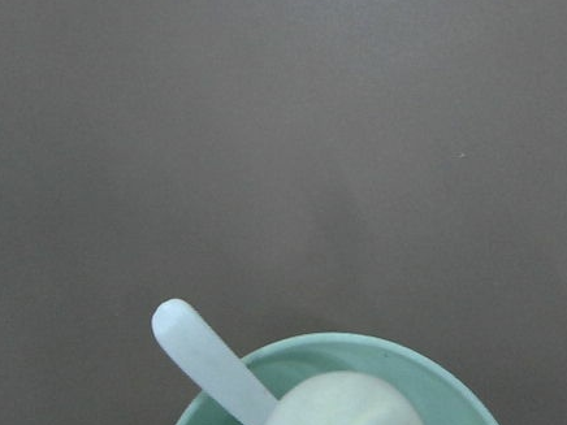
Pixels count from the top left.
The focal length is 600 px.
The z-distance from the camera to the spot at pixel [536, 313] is 26.6 cm.
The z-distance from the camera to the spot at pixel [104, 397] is 27.9 cm.
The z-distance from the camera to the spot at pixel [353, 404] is 16.3 cm.
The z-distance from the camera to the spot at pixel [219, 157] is 29.8 cm.
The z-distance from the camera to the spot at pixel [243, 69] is 30.7 cm.
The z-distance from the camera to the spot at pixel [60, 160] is 30.6 cm.
